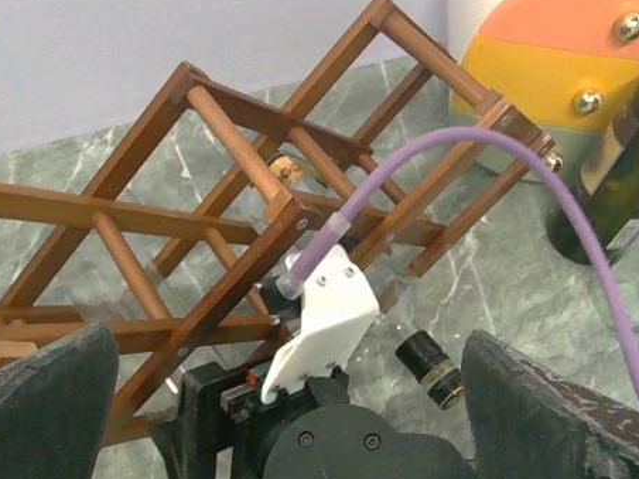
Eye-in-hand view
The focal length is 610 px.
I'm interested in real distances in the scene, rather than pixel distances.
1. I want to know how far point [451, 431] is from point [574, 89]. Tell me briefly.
They're about 12.3 in apart.
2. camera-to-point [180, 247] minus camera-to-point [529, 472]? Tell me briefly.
Point [180, 247] is 15.1 in farther back.
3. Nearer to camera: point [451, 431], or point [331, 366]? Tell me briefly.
The closer one is point [331, 366].
